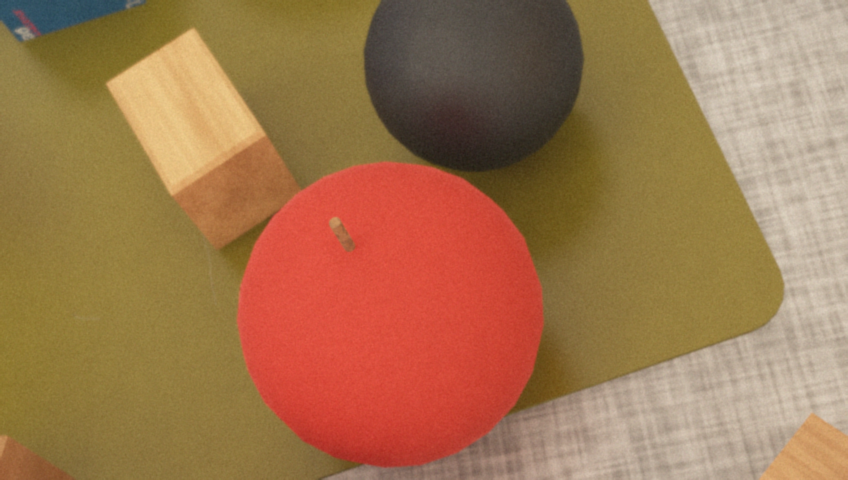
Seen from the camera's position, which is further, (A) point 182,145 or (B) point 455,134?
(A) point 182,145

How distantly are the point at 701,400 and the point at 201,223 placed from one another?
0.454ft

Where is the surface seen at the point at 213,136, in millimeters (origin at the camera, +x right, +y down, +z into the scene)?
(-55, -27, 311)

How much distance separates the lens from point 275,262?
253 mm

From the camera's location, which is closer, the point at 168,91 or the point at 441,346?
the point at 441,346

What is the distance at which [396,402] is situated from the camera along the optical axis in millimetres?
242

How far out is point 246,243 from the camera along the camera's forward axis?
0.332 metres

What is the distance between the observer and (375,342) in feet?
0.784

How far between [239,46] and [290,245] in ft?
0.445

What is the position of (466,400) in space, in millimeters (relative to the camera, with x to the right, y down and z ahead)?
(9, 33, 247)

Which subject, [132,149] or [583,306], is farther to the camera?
[132,149]

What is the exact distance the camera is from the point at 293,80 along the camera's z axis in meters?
0.357

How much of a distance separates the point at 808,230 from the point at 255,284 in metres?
0.137

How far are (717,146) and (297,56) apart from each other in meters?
0.130

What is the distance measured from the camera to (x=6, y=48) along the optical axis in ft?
1.295

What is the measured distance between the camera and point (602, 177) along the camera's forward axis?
0.314 m

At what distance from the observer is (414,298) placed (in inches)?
9.45

